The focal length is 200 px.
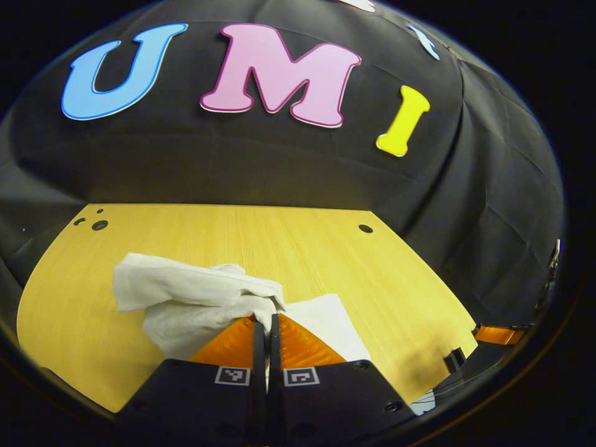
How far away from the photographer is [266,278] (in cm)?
37.5

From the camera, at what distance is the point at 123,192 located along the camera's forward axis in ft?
1.337

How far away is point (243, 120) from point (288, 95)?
0.404 feet

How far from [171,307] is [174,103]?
0.442 metres

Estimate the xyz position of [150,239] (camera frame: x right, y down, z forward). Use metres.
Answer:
(-0.350, 0.044, 0.379)

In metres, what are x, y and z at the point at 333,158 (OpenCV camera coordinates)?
(0.109, -0.213, 0.547)

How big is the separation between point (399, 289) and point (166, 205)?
70.5cm

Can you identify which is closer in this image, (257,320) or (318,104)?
(257,320)

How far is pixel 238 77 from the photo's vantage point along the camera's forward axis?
292mm

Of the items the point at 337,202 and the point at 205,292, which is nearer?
the point at 205,292

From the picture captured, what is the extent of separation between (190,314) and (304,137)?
19.36 inches

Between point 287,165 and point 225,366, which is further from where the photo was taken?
point 287,165

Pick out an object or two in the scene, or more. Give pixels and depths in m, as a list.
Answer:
- white trousers [182,298]: 0.110 m
- wooden counter [306,248]: 0.494 m

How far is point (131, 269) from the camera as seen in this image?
3.88 inches

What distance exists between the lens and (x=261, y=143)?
17.72 inches

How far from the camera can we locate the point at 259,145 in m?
0.452

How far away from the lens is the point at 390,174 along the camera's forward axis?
651mm

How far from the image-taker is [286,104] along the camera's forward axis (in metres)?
0.381
